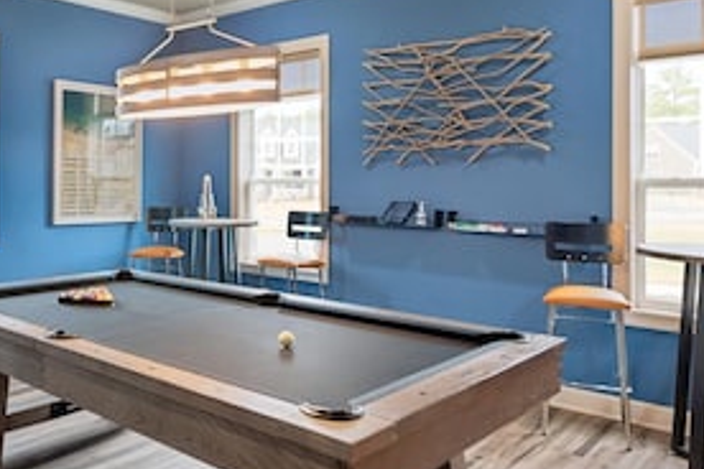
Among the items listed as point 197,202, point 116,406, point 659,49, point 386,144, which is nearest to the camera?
point 116,406

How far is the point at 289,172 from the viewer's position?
17.6ft

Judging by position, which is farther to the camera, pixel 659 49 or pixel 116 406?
pixel 659 49

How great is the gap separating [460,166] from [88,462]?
9.34ft

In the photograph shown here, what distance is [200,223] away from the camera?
185 inches

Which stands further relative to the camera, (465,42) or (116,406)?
(465,42)

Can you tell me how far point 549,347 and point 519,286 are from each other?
2.12m

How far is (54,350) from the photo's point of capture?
6.43 feet

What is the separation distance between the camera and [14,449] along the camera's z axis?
9.64 feet

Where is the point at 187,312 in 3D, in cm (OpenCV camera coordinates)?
(-69, 32, 271)

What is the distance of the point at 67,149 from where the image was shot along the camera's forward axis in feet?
15.9

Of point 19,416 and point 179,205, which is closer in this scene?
point 19,416

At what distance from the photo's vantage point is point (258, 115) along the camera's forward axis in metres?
5.51

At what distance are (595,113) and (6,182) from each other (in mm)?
3803

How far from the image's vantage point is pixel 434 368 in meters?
2.06

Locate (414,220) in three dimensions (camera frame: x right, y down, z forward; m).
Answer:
(0.35, -0.11, 4.65)

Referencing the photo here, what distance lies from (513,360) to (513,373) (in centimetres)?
5

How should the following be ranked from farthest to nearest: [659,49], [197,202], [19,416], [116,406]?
[197,202] → [659,49] → [19,416] → [116,406]

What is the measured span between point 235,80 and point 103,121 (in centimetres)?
296

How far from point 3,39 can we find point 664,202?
4.26m

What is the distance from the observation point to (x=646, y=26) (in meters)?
4.01

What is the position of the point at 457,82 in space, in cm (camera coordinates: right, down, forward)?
(61, -98, 448)

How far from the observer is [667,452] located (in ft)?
12.2
